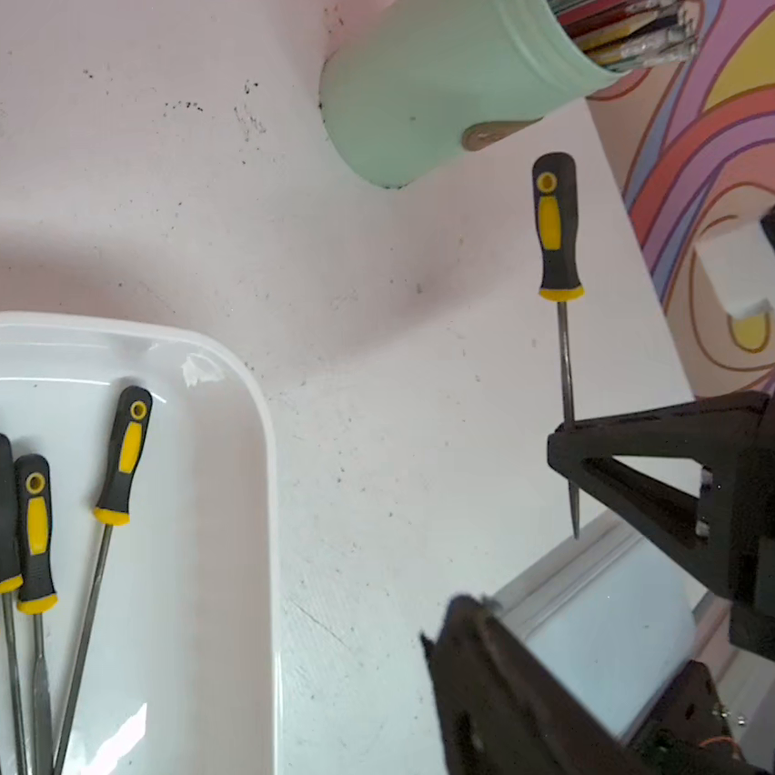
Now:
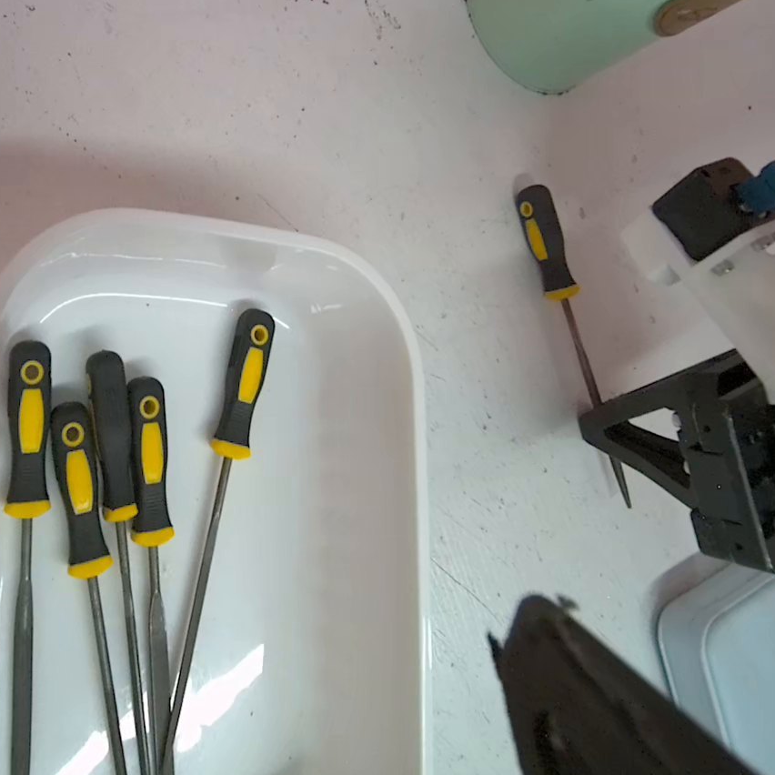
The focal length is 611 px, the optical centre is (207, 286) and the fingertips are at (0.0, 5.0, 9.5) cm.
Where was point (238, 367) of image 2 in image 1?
[119, 440]
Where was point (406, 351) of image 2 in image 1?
[261, 425]
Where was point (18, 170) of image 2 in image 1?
out of view
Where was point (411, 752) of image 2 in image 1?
out of view
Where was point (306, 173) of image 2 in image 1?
[183, 260]
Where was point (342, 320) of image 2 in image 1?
[213, 393]
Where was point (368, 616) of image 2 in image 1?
[234, 660]
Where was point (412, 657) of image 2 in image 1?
[266, 696]
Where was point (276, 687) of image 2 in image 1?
[153, 734]
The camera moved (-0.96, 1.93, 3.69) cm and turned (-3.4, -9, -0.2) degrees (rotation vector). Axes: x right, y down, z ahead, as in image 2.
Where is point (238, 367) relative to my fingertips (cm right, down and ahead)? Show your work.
Match in image 1: (119, 440)
Lens distortion: small, but non-square pixels can throw off triangulation
Depth by eye ≈ 26.7 cm
Right of the camera ≈ 1.3 cm
Down from the camera ≈ 3.3 cm
Offset = (right, down, depth) - fingertips = (1.3, 3.3, 26.7) - (0.0, 5.0, 9.5) = (1.3, -1.7, 17.2) cm
Would the fingertips close on that exact spot? no
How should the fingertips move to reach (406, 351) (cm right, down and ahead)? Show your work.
Match in image 1: (261, 425)
Lens distortion: small
With the camera's turn undone = (261, 425) rotated by (3.4, 9, 0.2) degrees = (358, 391)
Shift in x = 358 - 406 = -48 px
Pixels from centre = 358 - 207 = 151 px
Depth = (focal length · move right - pixels from centre · move ahead) / shift = (611 · (-0.96) - 151 · 3.69) / (-48) = (-586.56 - 557.19) / (-48) = -1143.75 / (-48) = 23.8 cm
Right of the camera = (x - centre x) · depth / focal length = (406 - 207) · 23.8 / 611 = 7.8 cm
Down from the camera = (y - centre y) · depth / focal length = (351 - 286) · 23.8 / 611 = 2.5 cm
Offset = (right, down, depth) - fingertips = (7.8, 2.5, 23.8) - (0.0, 5.0, 9.5) = (7.8, -2.5, 14.3) cm
Would the fingertips close on that exact spot? no
